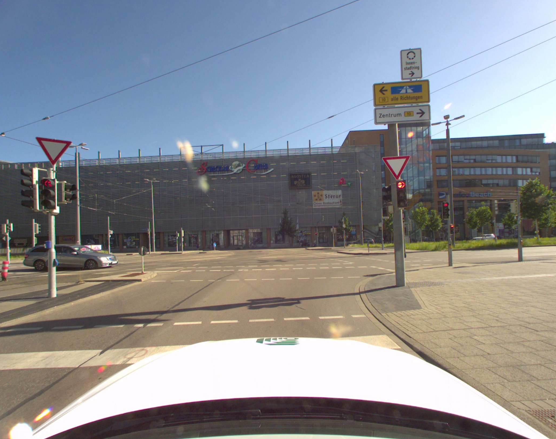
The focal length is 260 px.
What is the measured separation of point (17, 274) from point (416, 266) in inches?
822

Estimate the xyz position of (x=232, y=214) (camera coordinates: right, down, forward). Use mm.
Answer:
(-11165, -1072, 63466)

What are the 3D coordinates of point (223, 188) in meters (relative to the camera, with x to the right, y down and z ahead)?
(-13.36, -7.44, 64.08)

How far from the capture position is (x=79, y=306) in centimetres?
588

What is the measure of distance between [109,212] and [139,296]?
2749 inches

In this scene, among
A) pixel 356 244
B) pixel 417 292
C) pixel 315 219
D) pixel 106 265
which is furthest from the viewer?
pixel 315 219

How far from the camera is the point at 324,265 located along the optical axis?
14205 millimetres

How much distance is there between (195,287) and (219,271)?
12.7ft

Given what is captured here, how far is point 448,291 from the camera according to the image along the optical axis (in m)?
6.65

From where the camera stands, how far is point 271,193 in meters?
63.5

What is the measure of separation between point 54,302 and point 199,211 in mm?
59252

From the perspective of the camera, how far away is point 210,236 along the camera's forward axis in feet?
209

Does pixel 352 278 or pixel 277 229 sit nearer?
pixel 352 278

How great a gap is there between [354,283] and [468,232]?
74180 mm

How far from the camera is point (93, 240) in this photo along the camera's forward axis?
6471cm

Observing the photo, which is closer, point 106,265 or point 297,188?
point 106,265

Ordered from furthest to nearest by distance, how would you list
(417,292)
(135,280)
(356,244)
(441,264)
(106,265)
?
(356,244) > (106,265) > (441,264) > (135,280) > (417,292)

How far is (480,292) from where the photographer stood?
20.9 ft

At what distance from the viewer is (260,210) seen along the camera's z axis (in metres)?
63.2

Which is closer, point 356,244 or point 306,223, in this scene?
point 356,244

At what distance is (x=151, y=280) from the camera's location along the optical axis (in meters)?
9.70

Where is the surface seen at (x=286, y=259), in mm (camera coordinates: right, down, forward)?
(643, 2873, 18646)

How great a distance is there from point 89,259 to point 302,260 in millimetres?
12832
